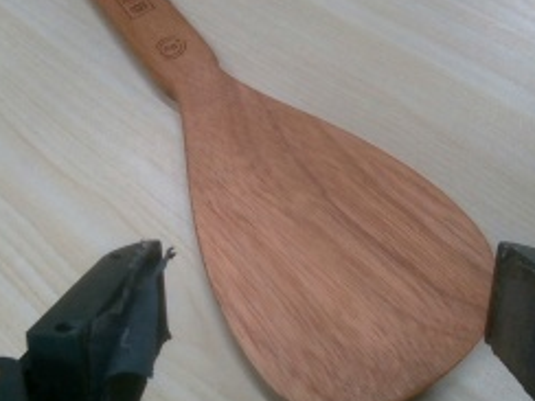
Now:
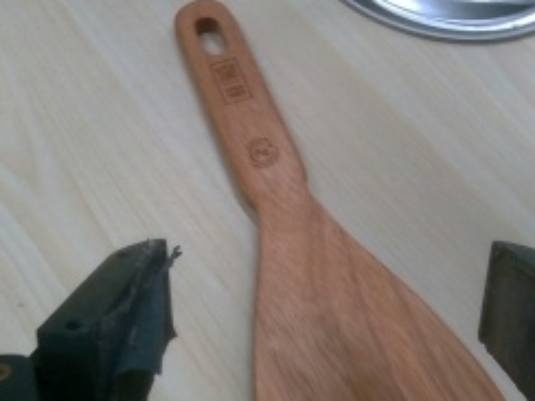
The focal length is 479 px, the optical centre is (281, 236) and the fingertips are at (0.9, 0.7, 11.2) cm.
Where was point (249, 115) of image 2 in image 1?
[153, 22]
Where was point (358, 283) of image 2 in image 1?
[281, 130]
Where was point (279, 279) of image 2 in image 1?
[205, 143]
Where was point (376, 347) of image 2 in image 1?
[308, 177]
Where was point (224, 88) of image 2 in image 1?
[128, 7]
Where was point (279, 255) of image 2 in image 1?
[201, 124]
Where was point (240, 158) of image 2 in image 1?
[151, 57]
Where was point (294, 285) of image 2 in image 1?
[221, 145]
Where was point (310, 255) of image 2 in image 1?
[230, 118]
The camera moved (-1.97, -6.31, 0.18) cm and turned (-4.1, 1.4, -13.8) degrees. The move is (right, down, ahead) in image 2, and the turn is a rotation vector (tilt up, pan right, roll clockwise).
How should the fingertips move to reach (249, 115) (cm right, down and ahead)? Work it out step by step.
Same point in image 1: (153, 22)
Lens distortion: small
Corrected for the turn = (153, 22) rotated by (4.1, -1.4, 13.8) degrees = (197, -49)
Shift in y = -49 - 115 = -164 px
Pixels from centre = -49 - 236 = -285 px
Depth = (focal length · move down - pixels from centre · move ahead) / shift = (479 · (-6.31) - (-285) · 0.18) / (-164) = (-3022.49 - (-51.3)) / (-164) = -2971.19 / (-164) = 18.1 cm
Right of the camera = (x - centre x) · depth / focal length = (249 - 281) · 18.1 / 479 = -1.2 cm
Down from the camera = (y - centre y) · depth / focal length = (115 - 236) · 18.1 / 479 = -4.6 cm
Offset = (right, down, depth) - fingertips = (-1.2, -4.6, 18.1) - (0.9, 0.7, 11.2) = (-2.1, -5.3, 6.9) cm
Would the fingertips close on that exact spot? no
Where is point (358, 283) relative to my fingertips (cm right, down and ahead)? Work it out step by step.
Same point in image 1: (281, 130)
Lens distortion: small
Corrected for the turn = (281, 130) rotated by (4.1, -1.4, 13.8) degrees = (299, 96)
Shift in y = 96 - 283 = -187 px
Pixels from centre = 96 - 236 = -140 px
Depth = (focal length · move down - pixels from centre · move ahead) / shift = (479 · (-6.31) - (-140) · 0.18) / (-187) = (-3022.49 - (-25.2)) / (-187) = -2997.29 / (-187) = 16.0 cm
Right of the camera = (x - centre x) · depth / focal length = (358 - 281) · 16.0 / 479 = 2.6 cm
Down from the camera = (y - centre y) · depth / focal length = (283 - 236) · 16.0 / 479 = 1.6 cm
Offset = (right, down, depth) - fingertips = (2.6, 1.6, 16.0) - (0.9, 0.7, 11.2) = (1.7, 0.9, 4.8) cm
Would the fingertips close on that exact spot? no
